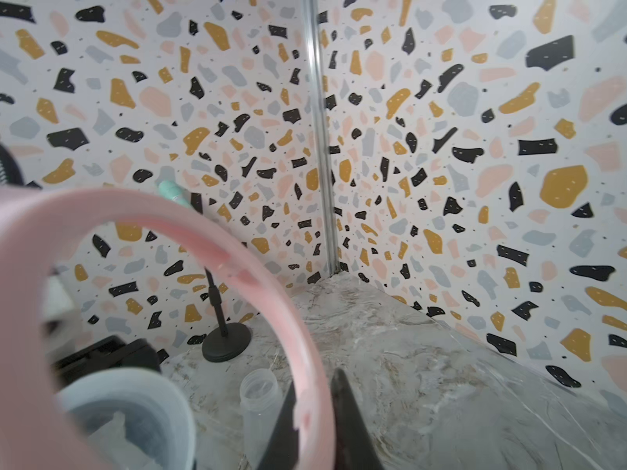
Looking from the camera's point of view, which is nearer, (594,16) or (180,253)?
(594,16)

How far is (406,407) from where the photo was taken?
46.0 cm

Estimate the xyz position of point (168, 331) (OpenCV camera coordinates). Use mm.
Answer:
(-374, 232, 692)

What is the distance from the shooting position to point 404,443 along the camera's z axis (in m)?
0.410

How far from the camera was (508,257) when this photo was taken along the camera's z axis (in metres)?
0.501

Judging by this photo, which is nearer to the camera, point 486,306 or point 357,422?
point 357,422

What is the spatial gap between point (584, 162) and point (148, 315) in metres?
0.902

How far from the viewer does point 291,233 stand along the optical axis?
0.849m

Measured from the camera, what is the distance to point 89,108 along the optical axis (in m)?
0.529

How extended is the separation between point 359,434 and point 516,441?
506 mm

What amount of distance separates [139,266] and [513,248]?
2.632ft

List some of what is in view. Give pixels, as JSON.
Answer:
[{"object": "pink ring", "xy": [307, 358]}]

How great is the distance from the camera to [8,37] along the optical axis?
45.5cm

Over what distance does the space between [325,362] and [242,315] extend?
0.333m

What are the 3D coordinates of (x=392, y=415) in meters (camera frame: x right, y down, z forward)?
(0.137, 0.290, 0.452)

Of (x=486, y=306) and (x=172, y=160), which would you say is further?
(x=172, y=160)

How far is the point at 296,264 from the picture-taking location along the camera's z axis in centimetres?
88.4

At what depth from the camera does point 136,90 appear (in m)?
0.564
